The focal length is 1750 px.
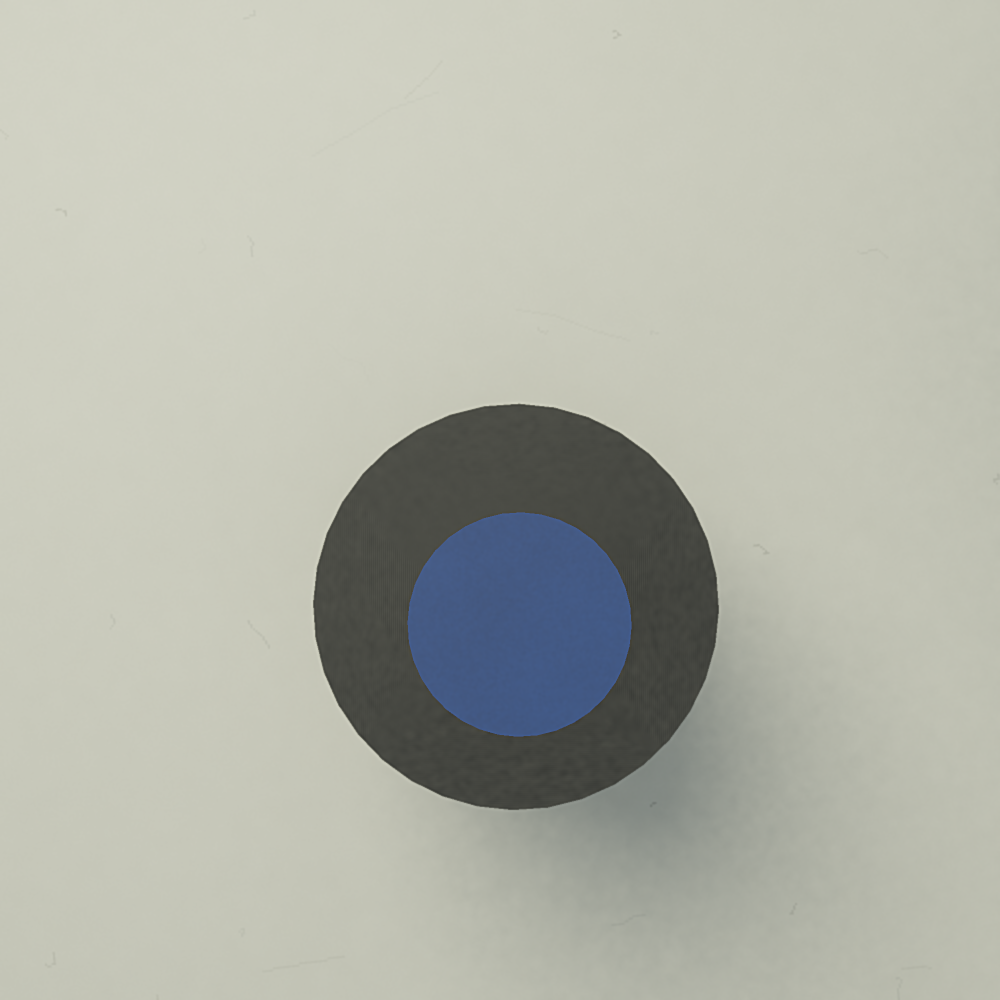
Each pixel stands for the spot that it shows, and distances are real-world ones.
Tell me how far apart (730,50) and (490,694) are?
0.233 meters

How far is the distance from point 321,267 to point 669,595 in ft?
0.571

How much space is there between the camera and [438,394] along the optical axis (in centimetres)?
41.6

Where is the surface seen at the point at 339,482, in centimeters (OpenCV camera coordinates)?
(-3.8, -0.4, 41.6)

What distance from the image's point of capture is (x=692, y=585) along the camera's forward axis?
28.1 centimetres

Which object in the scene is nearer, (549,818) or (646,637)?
(646,637)

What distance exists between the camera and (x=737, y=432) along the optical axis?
0.416 meters

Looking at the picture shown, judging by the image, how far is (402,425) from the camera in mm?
416

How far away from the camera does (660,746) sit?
28.9 centimetres

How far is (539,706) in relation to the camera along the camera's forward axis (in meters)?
0.235

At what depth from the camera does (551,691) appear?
235mm

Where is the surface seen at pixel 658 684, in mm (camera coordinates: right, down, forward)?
(25, 29, 275)

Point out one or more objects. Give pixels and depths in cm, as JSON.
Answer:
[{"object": "bottle", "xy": [516, 606], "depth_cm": 23.5}]

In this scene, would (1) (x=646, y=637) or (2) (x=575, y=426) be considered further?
(2) (x=575, y=426)

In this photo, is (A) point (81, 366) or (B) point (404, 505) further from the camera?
(A) point (81, 366)

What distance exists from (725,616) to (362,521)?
0.156 m

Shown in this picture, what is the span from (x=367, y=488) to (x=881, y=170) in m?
0.189

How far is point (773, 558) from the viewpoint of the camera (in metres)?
0.415
